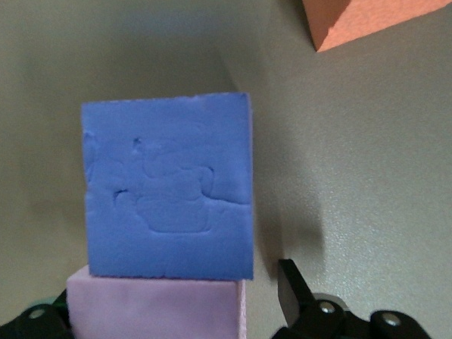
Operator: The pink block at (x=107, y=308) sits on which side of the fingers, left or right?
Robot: Left.
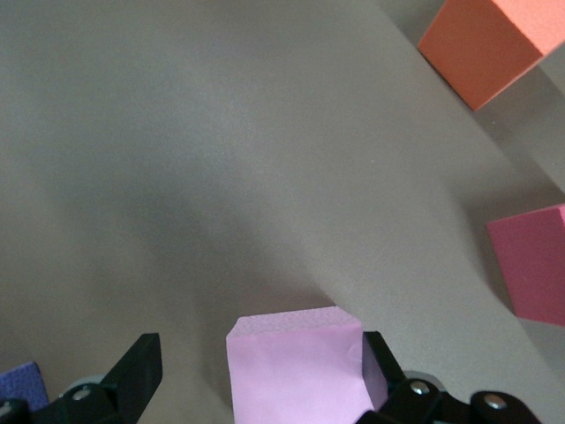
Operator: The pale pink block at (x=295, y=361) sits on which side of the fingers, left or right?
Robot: Right.
